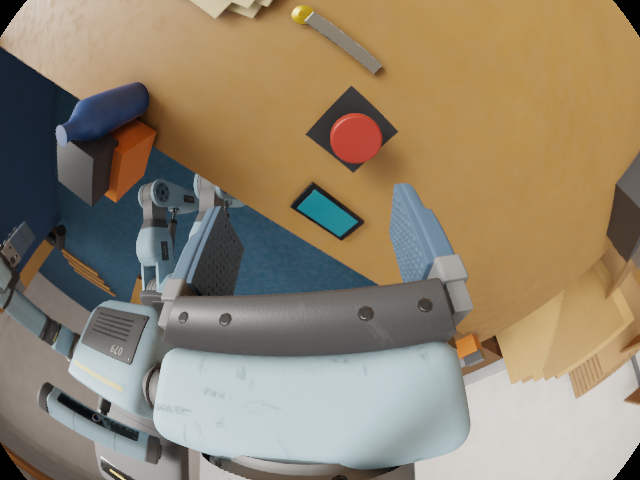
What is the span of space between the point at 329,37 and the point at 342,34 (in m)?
0.019

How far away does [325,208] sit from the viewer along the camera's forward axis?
436 millimetres

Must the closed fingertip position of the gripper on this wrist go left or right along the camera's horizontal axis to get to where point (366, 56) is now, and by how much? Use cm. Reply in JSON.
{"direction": "right", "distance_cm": 7.3}

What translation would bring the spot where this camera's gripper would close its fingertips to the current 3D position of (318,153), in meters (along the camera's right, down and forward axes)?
(0.004, -0.134, 0.238)

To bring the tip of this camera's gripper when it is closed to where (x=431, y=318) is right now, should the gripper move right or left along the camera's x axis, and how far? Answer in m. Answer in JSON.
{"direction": "right", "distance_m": 0.037}

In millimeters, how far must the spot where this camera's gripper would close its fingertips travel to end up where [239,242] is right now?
48

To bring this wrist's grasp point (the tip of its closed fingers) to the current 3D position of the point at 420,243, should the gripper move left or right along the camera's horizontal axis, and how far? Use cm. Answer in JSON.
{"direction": "right", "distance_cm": 4.6}

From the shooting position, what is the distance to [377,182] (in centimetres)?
40.5

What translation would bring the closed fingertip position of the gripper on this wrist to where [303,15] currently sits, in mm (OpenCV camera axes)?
(-17, -300, 77)

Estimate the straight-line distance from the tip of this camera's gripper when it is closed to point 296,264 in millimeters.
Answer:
1755

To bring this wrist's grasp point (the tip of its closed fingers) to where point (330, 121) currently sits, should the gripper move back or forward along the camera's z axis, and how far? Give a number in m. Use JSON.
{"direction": "forward", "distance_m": 0.199}

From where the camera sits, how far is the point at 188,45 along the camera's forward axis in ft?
0.728

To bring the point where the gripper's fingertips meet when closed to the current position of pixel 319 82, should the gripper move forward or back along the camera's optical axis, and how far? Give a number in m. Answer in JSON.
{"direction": "forward", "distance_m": 0.155}

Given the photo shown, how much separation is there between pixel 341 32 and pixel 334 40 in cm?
1.7

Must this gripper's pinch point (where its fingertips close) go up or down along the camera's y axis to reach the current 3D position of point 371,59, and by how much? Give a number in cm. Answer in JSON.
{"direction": "up", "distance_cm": 24.8}

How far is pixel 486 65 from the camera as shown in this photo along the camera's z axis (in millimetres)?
231

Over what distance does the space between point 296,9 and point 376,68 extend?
0.148 meters

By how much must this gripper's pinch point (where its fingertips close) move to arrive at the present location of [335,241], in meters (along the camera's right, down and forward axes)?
(0.041, 0.015, 0.376)

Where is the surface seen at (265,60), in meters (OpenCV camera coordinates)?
(-0.081, -0.265, 0.258)

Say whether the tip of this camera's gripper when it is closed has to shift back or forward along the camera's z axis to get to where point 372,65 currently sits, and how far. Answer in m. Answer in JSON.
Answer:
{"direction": "forward", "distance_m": 0.128}
